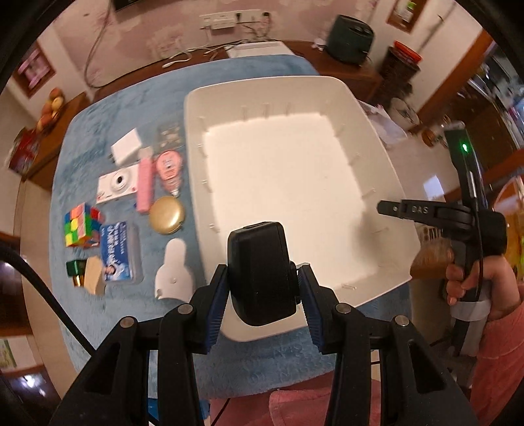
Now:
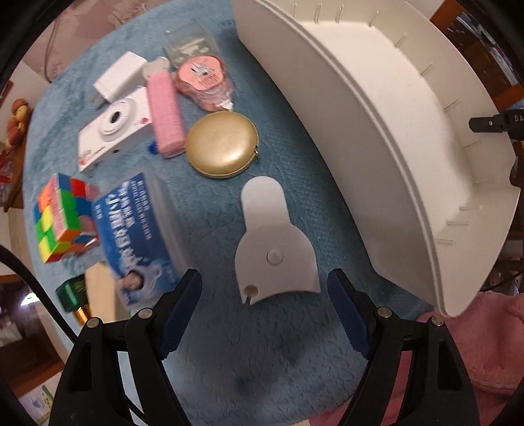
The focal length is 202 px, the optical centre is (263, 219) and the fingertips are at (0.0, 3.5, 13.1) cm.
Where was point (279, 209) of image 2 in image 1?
[180, 258]
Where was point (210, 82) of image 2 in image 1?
[169, 174]
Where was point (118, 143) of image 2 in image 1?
[119, 196]
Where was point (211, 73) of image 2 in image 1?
[171, 168]
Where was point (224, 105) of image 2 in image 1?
[173, 192]
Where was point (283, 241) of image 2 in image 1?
[178, 273]
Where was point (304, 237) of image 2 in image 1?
[188, 274]
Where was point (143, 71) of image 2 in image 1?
[139, 151]
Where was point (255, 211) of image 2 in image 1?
[169, 256]
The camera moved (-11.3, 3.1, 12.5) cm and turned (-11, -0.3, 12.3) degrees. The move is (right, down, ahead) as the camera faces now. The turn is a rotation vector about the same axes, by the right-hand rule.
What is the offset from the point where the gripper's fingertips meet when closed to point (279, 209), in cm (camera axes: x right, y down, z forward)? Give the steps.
In image 1: (180, 258)
Lens distortion: too large to triangulate
Depth ≈ 14.6 cm
Right of the camera = (x - centre x) × depth / focal length = (279 - 263) × 14.6 / 202 = 1.2 cm
Down from the camera = (y - centre y) × depth / focal length = (209 - 219) × 14.6 / 202 = -0.7 cm
Offset = (right, down, depth) - fingertips = (1.2, -0.7, 14.6) - (0.0, 3.5, 13.1) = (1.2, -4.2, 1.5) cm
Would the fingertips close on that exact spot? no
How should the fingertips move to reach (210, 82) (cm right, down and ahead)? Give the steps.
In image 1: (169, 174)
Lens distortion: too large to triangulate
Depth ≈ 14.4 cm
Right of the camera ≈ -4.7 cm
Down from the camera ≈ -12.1 cm
Offset = (right, down, depth) - fingertips = (-4.7, -12.1, 14.4) - (0.0, 3.5, 13.1) = (-4.7, -15.6, 1.3) cm
Would the fingertips close on that exact spot? no
